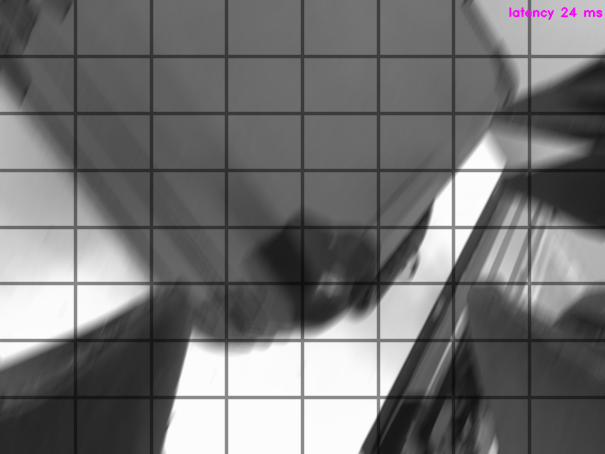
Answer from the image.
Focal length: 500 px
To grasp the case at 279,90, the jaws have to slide left.
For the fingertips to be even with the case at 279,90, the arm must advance 11.7 cm.
